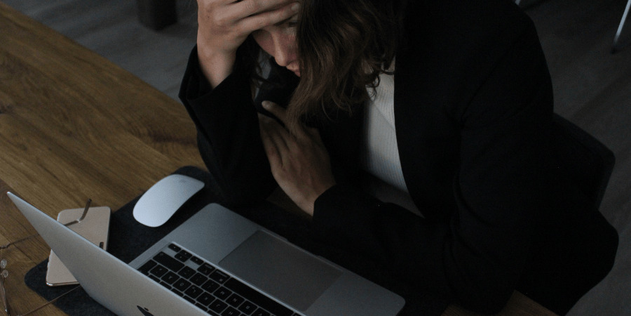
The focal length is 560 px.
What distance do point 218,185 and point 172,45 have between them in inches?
89.1

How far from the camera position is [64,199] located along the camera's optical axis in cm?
97

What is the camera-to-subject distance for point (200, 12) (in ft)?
2.93

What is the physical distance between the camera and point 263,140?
104 cm

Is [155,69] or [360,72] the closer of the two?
[360,72]

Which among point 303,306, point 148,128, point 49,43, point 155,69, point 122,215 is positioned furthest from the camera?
point 155,69

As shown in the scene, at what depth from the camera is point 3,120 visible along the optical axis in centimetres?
114

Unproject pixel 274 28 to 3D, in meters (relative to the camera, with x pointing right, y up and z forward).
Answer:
(-0.06, 0.19, 0.81)

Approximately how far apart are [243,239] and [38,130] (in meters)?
0.52

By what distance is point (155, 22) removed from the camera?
10.5 ft

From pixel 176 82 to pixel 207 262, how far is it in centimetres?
205

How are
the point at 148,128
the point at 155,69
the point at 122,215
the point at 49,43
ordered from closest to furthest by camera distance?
the point at 122,215, the point at 148,128, the point at 49,43, the point at 155,69

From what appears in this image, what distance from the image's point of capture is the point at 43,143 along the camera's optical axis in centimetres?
108

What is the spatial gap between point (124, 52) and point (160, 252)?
2.39 meters

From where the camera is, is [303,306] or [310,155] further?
[310,155]

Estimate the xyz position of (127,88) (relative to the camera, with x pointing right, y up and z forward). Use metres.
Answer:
(-0.41, 0.15, 1.23)

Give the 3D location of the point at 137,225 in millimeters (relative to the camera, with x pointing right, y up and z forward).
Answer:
(-297, -113, 931)

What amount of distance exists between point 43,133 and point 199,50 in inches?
15.5

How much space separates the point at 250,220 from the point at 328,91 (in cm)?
26

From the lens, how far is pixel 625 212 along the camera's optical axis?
6.80 feet

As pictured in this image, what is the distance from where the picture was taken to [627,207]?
2.09 meters

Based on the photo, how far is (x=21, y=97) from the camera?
1194mm
